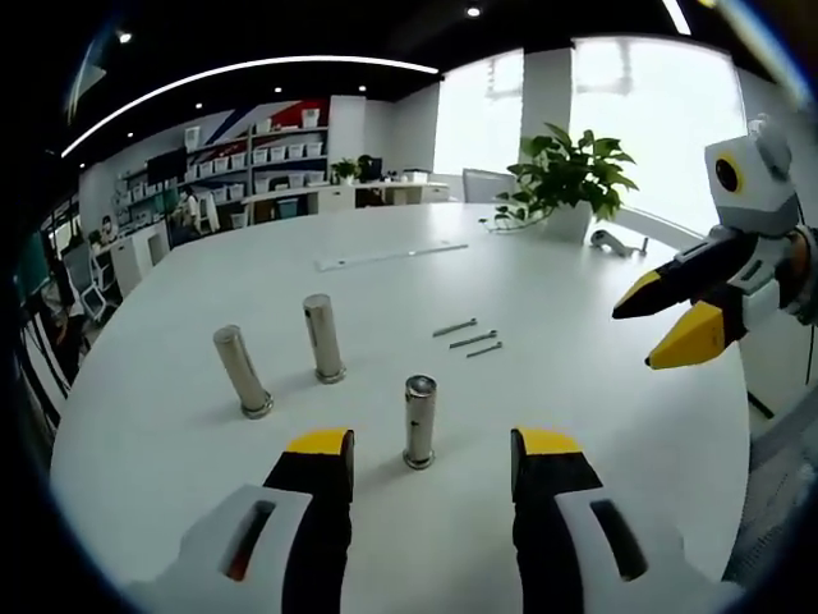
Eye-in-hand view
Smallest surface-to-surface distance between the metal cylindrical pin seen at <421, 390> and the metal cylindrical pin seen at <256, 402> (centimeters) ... 9.9 centimetres
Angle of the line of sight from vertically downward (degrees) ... 61°
